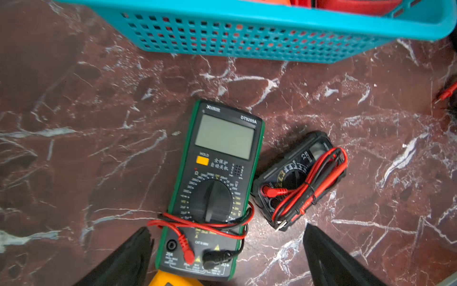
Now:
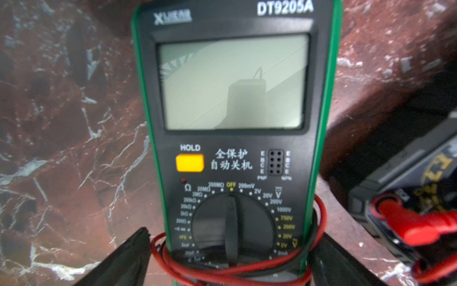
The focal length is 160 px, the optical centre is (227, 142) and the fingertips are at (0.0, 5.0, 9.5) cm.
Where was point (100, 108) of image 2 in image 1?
[139, 114]
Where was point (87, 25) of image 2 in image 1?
[156, 80]
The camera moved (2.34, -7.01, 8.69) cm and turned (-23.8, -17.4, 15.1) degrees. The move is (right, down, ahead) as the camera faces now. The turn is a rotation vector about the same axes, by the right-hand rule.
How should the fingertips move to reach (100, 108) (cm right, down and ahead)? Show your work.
Same point in image 1: (139, 114)
Lens distortion: small
Corrected for the turn = (139, 114) rotated by (23.8, 17.4, -15.1) degrees = (174, 65)
Disparity in x = 174 − 100 = 74 px
Pixels from centre = 174 − 227 = -53 px
Depth = (focal length × move right − pixels from centre × move ahead) / disparity = (160 × 2.34 − (-53) × 8.69) / 74 = (374.4 − (-460.57)) / 74 = 834.97 / 74 = 11.3 cm
Right of the camera ≈ -9.0 cm
Down from the camera ≈ -2.2 cm
From the fingertips = (right, down, depth) − fingertips = (-9.0, -2.2, 11.3) − (0.0, 5.0, 9.5) = (-9.0, -7.2, 1.8) cm
Between the fingers? no
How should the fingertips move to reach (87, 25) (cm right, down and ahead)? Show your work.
Same point in image 1: (156, 80)
Lens distortion: small
Corrected for the turn = (156, 80) rotated by (23.8, 17.4, -15.1) degrees = (174, 17)
Disparity in x = 174 − 87 = 87 px
Pixels from centre = 174 − 227 = -53 px
Depth = (focal length × move right − pixels from centre × move ahead) / disparity = (160 × 2.34 − (-53) × 8.69) / 87 = (374.4 − (-460.57)) / 87 = 834.97 / 87 = 9.6 cm
Right of the camera ≈ -8.4 cm
Down from the camera ≈ -6.6 cm
From the fingertips = (right, down, depth) − fingertips = (-8.4, -6.6, 9.6) − (0.0, 5.0, 9.5) = (-8.4, -11.6, 0.1) cm
Between the fingers? no
